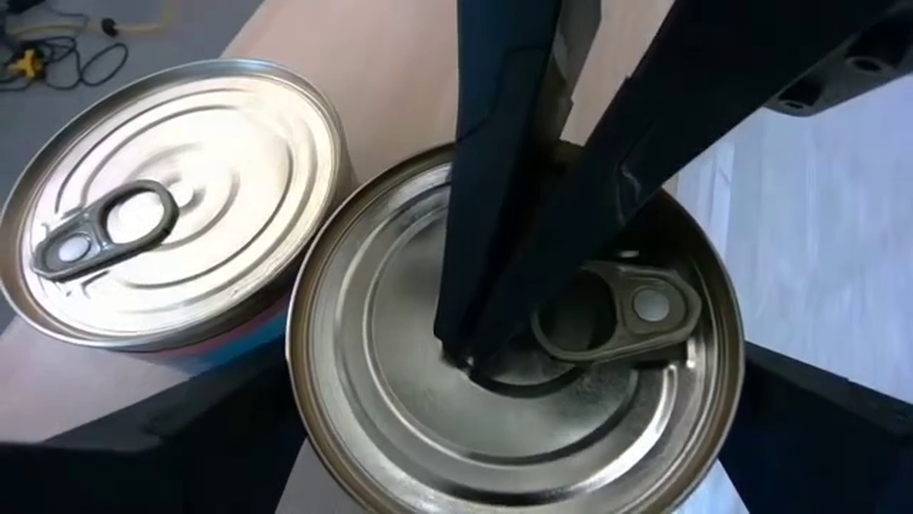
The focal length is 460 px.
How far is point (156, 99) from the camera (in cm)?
13.6
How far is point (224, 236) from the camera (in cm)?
11.7
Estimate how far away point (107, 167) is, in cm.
12.7
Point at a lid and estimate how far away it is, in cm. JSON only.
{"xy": [217, 133], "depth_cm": 13.0}
